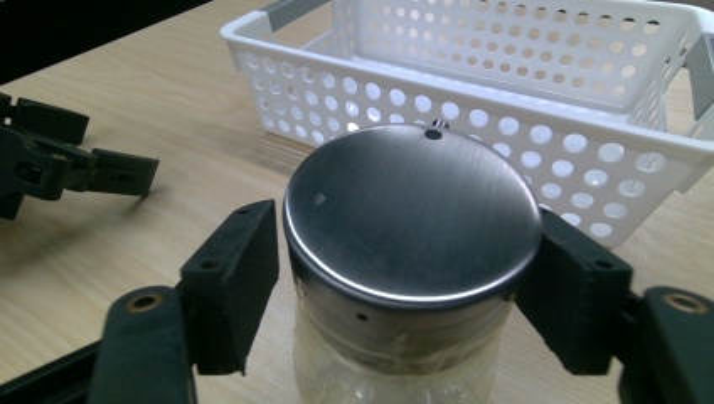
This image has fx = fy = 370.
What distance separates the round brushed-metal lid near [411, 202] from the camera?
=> 2.5 in
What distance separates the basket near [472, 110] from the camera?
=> 6.7 in
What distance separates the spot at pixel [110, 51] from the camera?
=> 15.6 in
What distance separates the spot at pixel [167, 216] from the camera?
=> 8.5 in
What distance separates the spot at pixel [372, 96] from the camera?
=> 7.7 in
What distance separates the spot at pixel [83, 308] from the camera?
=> 6.8 in
